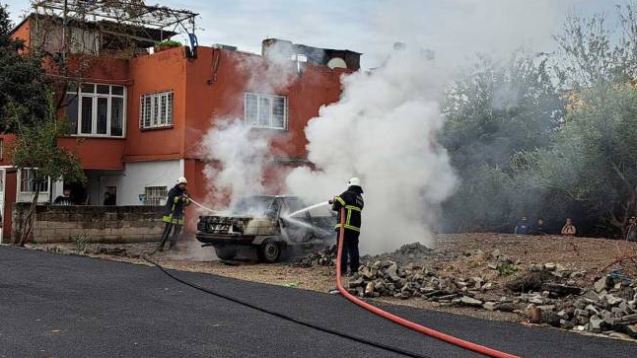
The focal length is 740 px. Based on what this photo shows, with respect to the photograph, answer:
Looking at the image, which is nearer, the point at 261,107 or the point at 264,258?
the point at 264,258

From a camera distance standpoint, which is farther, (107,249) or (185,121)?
(185,121)

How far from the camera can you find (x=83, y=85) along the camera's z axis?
85.3 feet

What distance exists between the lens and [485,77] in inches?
1045

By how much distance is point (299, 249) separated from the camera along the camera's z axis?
16.7m

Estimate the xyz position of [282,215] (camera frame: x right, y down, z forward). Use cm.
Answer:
(-81, 82, 1646)

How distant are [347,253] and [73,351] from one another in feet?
26.6

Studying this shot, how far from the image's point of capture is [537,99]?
2683 centimetres

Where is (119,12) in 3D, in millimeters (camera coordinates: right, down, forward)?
(-7253, -6083, 26857)

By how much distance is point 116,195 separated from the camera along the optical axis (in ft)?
88.3

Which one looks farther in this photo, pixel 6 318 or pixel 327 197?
pixel 327 197

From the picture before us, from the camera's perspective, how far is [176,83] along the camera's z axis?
24.3 meters

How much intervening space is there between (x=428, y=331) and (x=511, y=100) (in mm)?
20479

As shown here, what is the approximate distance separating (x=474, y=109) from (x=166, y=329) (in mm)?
21727

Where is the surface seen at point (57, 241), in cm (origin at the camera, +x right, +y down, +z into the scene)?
(-737, 176, 2075)

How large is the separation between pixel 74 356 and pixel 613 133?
1935 centimetres

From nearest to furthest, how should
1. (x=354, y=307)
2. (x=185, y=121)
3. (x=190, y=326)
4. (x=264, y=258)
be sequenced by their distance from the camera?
1. (x=190, y=326)
2. (x=354, y=307)
3. (x=264, y=258)
4. (x=185, y=121)

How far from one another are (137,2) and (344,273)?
16.7 metres

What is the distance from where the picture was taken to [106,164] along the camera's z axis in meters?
26.4

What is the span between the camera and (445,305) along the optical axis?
10844 mm

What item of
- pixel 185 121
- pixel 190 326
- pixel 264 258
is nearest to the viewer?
pixel 190 326

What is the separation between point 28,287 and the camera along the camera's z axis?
11.1 metres

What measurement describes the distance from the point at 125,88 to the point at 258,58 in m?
5.29
